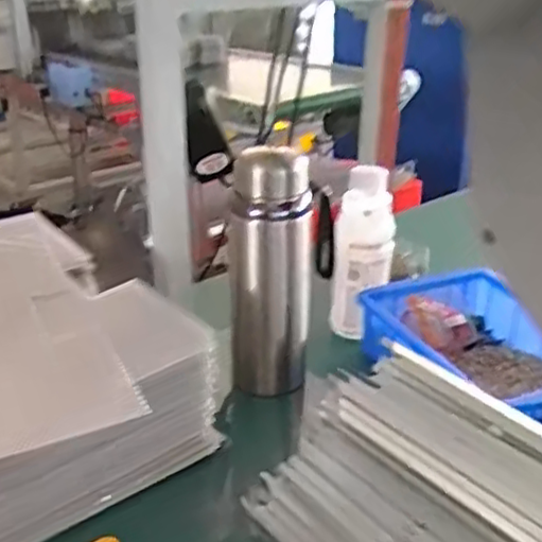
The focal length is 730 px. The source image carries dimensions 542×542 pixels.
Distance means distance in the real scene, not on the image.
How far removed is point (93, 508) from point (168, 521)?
0.308ft

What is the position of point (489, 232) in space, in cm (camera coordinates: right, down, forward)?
(6.3, -1.1, 21.1)

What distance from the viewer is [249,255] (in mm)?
674

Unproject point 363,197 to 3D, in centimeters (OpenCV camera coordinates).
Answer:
(10.3, -8.1, 80.8)

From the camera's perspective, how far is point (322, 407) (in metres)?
0.627

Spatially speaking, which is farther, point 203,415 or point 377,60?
point 377,60

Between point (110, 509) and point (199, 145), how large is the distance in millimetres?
430

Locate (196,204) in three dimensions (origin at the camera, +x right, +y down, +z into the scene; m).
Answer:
(-0.089, -0.080, 0.870)

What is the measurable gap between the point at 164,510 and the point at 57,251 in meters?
0.268

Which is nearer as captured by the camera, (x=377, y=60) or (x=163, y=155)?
(x=163, y=155)

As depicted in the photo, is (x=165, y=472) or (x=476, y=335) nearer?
(x=165, y=472)

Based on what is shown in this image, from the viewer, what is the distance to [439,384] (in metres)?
0.614

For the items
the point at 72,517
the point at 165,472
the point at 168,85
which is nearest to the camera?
the point at 72,517

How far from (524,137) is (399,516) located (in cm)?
41.4

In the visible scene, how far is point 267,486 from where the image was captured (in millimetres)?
604

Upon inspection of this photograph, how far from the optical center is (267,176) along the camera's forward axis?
67.5 cm

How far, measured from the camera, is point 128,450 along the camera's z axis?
58.0 cm

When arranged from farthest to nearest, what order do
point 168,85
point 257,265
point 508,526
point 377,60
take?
point 377,60, point 168,85, point 257,265, point 508,526

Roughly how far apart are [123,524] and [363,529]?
8.06 inches

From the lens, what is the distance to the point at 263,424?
76.0 cm

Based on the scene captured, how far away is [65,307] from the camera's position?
25.69 inches

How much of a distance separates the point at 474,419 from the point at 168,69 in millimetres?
453

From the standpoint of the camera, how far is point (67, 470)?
54.1 centimetres
